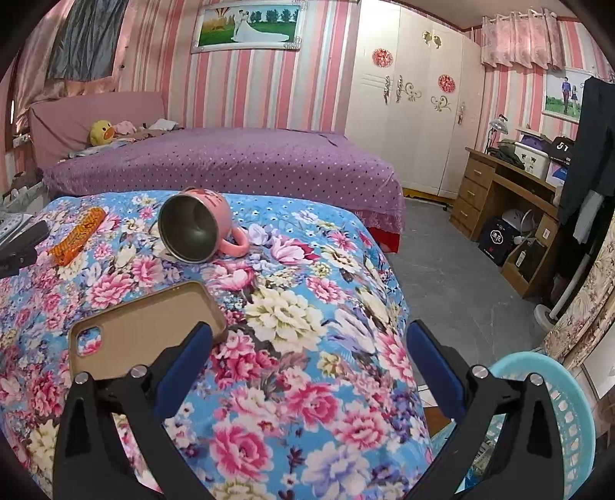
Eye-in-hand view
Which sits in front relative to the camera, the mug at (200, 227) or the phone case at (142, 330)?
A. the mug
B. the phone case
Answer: B
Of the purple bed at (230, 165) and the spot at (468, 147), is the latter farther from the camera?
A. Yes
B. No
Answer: A
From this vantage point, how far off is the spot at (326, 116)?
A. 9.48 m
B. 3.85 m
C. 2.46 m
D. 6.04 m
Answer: C
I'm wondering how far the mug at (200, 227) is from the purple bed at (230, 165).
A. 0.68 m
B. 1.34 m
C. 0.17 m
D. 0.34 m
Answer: A
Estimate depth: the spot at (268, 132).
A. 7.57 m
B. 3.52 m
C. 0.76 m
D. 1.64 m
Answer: D
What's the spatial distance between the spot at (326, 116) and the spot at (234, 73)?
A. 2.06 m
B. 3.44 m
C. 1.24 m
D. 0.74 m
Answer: C
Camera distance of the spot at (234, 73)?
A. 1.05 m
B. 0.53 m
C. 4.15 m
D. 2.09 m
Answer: D
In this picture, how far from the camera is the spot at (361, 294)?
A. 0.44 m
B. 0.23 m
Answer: B
